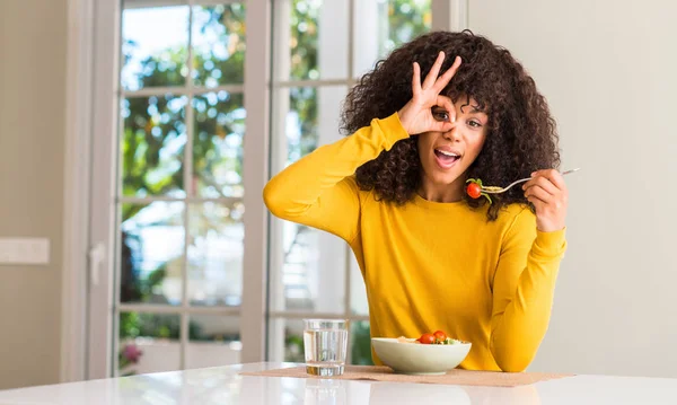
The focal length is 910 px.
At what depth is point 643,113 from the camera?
113 inches

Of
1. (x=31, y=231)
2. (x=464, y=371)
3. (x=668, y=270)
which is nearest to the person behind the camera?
(x=464, y=371)

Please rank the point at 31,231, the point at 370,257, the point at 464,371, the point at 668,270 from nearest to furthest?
the point at 464,371 < the point at 370,257 < the point at 668,270 < the point at 31,231

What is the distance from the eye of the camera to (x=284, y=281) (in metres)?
3.64

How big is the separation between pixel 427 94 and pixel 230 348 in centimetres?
430

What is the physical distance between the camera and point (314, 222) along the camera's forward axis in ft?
7.19

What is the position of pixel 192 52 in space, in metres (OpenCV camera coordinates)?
(-0.60, -0.62, 3.77)

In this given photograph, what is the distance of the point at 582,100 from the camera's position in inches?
116

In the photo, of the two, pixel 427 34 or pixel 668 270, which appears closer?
pixel 427 34

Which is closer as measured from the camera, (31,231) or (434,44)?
(434,44)

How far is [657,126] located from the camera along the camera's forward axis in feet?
9.38

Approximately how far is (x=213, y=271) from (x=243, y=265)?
1.70m

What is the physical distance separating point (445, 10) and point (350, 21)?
45cm

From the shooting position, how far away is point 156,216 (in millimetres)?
4453

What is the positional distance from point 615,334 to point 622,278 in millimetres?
180

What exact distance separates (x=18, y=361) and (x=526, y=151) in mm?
2474

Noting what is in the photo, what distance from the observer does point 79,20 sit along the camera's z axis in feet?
12.3

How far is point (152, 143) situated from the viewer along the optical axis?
17.4 ft

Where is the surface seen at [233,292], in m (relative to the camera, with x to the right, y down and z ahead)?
(-0.65, 0.55, 5.59)

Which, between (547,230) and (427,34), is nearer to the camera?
(547,230)

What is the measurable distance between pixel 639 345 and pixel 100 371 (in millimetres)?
2141

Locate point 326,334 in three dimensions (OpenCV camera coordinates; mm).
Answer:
(-21, 237, 1638)

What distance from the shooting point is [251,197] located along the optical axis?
11.6ft
